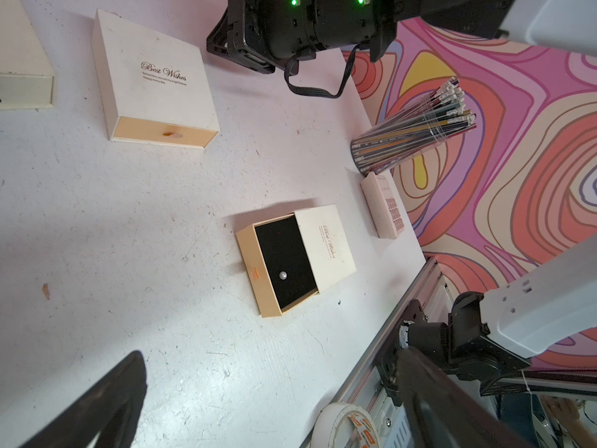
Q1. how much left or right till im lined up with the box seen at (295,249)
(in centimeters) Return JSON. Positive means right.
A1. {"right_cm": 3.0}

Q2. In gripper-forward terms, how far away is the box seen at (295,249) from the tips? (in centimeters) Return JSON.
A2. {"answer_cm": 17.7}

